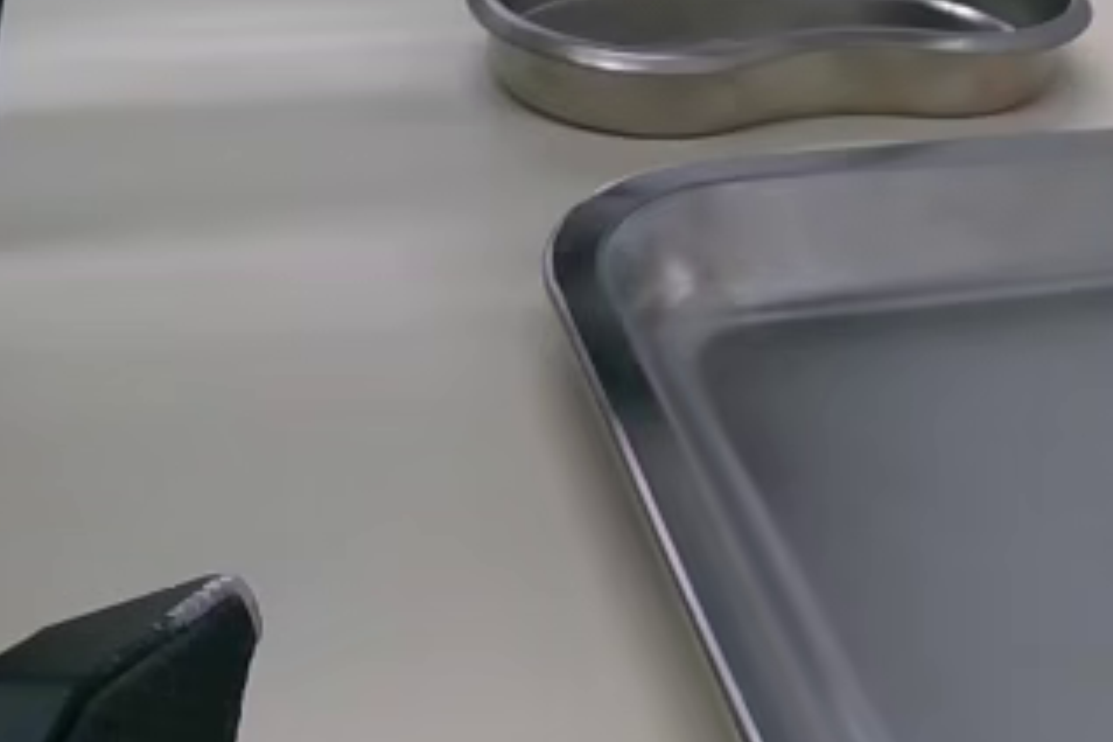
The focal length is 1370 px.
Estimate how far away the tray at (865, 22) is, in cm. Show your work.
True span ≈ 16.8 cm
Edge pixels: (481, 22), (1086, 22)
Span in the image = 1086 - 481 = 605 px
Depth = focal length * true span / span in the image = 1370 * 16.8 / 605 = 38.0 cm
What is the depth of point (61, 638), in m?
0.082
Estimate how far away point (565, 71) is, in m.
0.344
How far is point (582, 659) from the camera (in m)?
0.220
